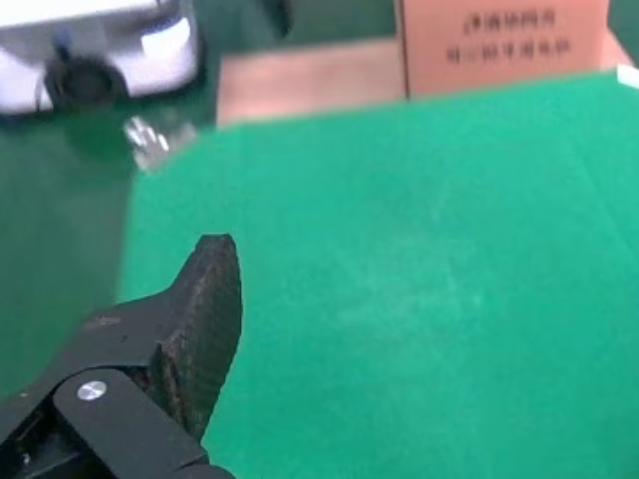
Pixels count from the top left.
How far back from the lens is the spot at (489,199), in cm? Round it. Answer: 72cm.
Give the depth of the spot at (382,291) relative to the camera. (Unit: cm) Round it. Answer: 66cm.
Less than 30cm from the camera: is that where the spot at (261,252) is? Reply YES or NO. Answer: NO.
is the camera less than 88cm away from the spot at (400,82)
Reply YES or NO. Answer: NO.
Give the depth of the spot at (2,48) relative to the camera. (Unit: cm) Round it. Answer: 210cm.
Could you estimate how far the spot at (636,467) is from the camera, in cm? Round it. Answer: 50cm.
